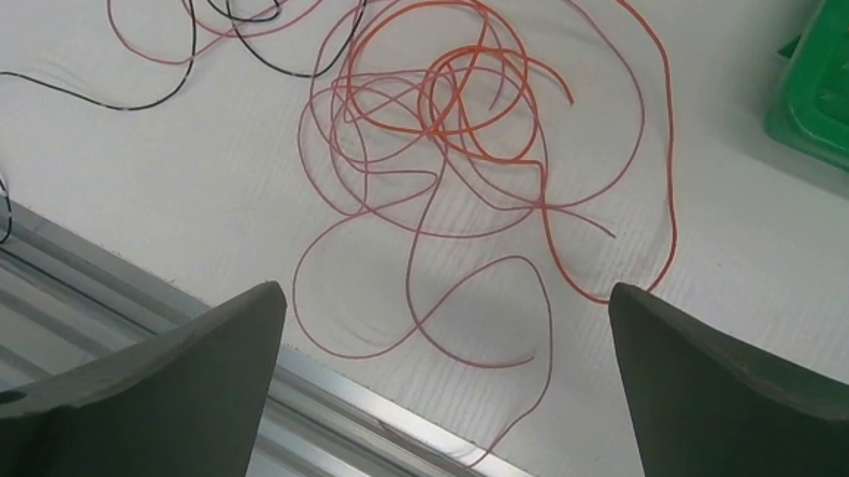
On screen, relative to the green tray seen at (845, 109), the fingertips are lower.
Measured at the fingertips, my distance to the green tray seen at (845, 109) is 236 mm.
